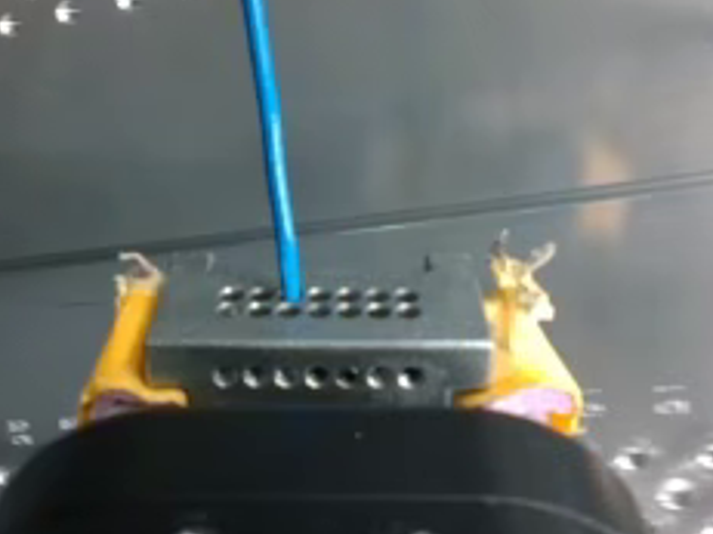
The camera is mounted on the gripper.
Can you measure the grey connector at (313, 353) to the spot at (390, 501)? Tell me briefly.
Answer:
3.7 cm or so.
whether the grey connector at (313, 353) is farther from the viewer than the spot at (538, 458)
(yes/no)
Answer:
yes
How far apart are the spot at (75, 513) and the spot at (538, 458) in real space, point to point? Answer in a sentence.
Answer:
My estimate is 3.9 cm.
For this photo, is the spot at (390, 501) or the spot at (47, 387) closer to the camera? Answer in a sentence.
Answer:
The spot at (390, 501) is closer.
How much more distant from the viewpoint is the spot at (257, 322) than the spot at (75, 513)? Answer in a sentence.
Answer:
The gap is 4.0 cm.
